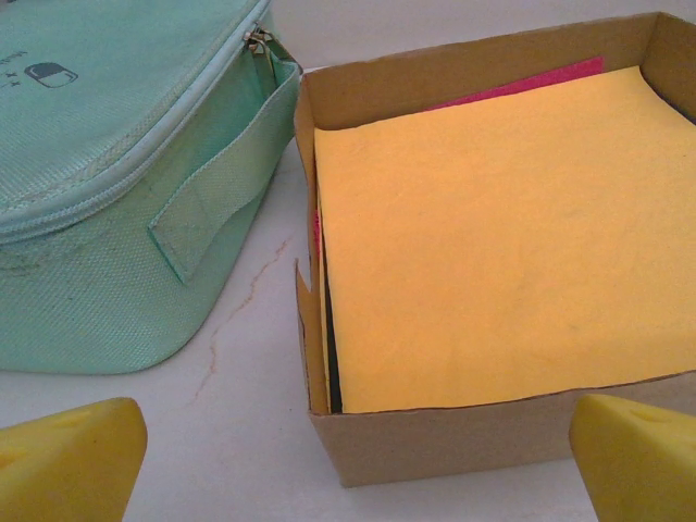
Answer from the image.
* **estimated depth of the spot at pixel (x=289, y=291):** 211 mm
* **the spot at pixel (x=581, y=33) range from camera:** 242 mm
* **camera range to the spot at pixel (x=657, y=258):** 170 mm
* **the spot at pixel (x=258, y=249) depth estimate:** 234 mm
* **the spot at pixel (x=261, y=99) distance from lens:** 238 mm
